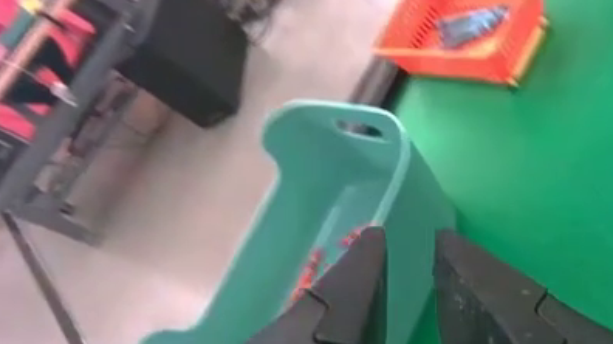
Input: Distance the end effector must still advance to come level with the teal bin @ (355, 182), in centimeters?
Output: That'd be 36.7 cm.
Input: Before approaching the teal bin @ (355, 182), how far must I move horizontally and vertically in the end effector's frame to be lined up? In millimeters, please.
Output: Go 21 mm left and 134 mm down.
